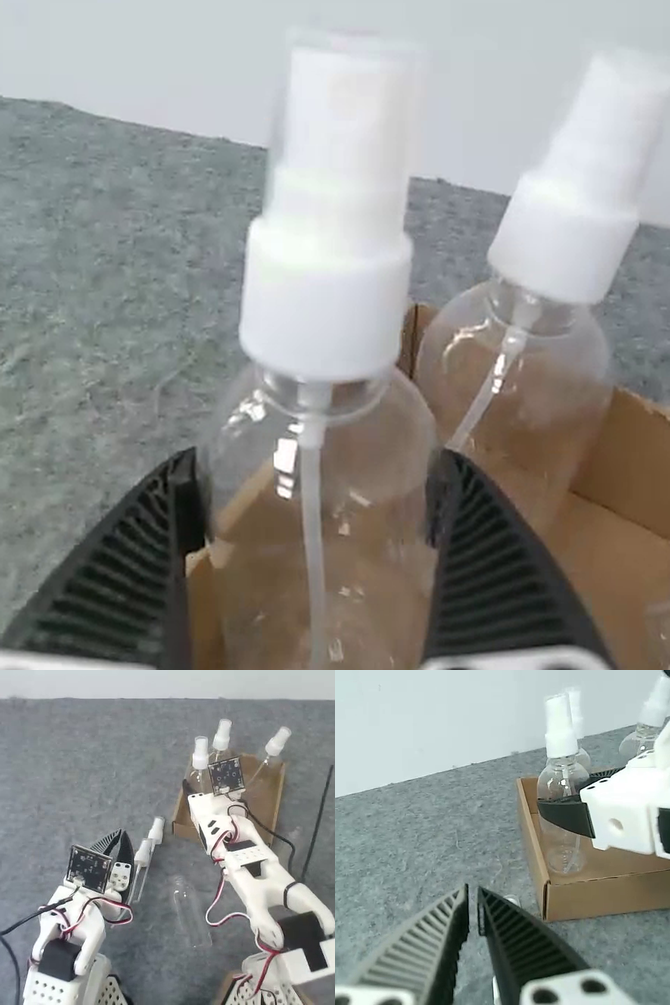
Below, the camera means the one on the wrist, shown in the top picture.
Input: In this photo, does the bottle near 320,423 lie less than 20cm from the point the shot was taken from?
Output: Yes.
Input: Depth estimate for pixel 131,309, please. (in cm) Roughly is fine. Reply in plain English.
Output: From the lens, pixel 131,309 is about 28cm away.
Input: What distance is there between pixel 131,309 and the bottle near 320,423? (in cm) Roughly is fine. Reply in plain English.
Output: Between pixel 131,309 and the bottle near 320,423, the distance is 19cm.
Input: How far does the camera sit from pixel 158,655? (in cm) Roughly is fine. Reply in plain English.
Output: The camera sees pixel 158,655 at a depth of 8cm.
Input: Depth reading at pixel 32,629? (in cm) Roughly is fine. Reply in plain English.
Output: Relative to the camera, pixel 32,629 sits at a depth of 8cm.
